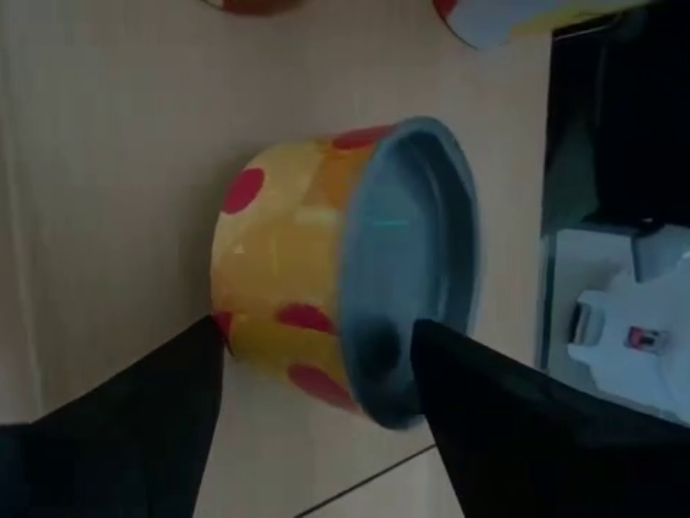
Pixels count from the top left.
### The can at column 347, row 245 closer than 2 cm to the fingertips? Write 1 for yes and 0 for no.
0

